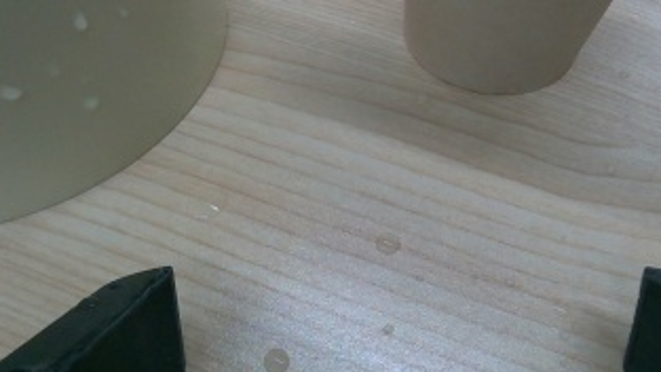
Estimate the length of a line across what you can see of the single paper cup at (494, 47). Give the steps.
Real size ≈ 4.8 cm
Opposite edges: (408, 47), (581, 47)
Apparent size = 581 − 408 = 173 px
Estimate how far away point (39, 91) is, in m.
0.09
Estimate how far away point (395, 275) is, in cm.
10.7
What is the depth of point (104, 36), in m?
0.10
